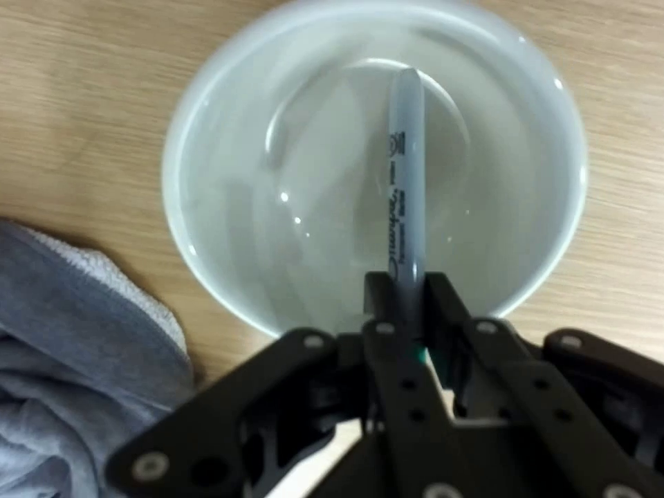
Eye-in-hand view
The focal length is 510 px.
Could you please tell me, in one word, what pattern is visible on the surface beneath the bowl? Woodgrain
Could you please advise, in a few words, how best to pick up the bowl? Gently, by its rim
What distance separates the white bowl @ 509,180 from the green marker @ 407,180 (cm)? around 3.9 cm
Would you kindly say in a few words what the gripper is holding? A Sharpie marker
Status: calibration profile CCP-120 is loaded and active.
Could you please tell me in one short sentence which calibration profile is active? The active calibration profile is CCP-120.
